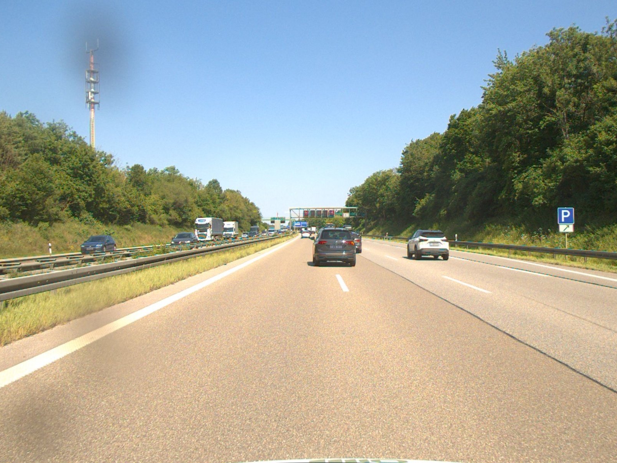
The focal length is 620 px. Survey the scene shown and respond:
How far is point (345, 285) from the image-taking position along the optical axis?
17.5m

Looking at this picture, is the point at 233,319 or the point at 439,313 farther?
the point at 439,313

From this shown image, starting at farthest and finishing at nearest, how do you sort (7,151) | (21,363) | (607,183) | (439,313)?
(7,151) > (607,183) > (439,313) > (21,363)

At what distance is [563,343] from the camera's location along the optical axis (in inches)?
337

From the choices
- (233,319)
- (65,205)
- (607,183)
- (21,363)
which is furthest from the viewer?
(65,205)

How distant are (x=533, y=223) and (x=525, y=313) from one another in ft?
143

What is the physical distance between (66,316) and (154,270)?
21.3 feet

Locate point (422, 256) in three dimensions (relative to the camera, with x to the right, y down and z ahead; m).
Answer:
(6.13, 1.28, 33.17)

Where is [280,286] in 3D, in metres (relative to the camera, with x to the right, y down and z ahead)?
(-0.75, 1.43, 16.99)

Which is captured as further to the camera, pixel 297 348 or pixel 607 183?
pixel 607 183

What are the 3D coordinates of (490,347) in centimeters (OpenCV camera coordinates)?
(241, 147, 821)

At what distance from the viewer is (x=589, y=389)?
607 cm

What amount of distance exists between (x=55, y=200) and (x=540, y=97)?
56507 millimetres

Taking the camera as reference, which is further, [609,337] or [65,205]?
[65,205]

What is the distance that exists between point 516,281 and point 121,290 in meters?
12.2

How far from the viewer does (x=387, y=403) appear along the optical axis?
18.2ft

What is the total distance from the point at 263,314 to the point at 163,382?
16.8 feet

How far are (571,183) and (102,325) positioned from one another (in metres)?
43.7

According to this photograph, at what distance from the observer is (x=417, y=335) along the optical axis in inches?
361

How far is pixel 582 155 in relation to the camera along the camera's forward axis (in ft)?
140

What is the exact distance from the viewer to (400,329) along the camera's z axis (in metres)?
9.74

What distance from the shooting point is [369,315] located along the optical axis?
11.3m

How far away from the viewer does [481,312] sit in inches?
466
